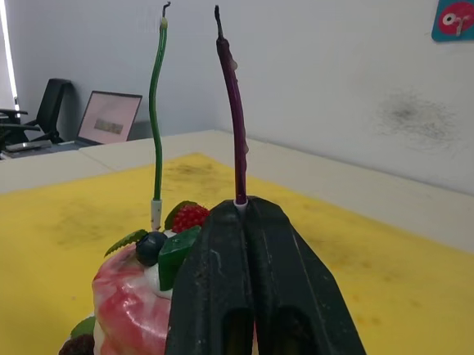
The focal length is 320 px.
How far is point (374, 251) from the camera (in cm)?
29.7
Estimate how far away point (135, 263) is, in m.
0.136
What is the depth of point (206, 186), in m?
0.438
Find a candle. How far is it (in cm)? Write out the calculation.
Pixel: (227, 64)
Edges: (225, 38), (244, 203)
Span in pixels = √((244 − 225)² + (203 − 38)²) = 166 px
Physical span ≈ 4.7 cm
Distance from the camera = focal length × physical span ÷ span in pixels = 320 × 4.7 ÷ 166 = 9.1 cm
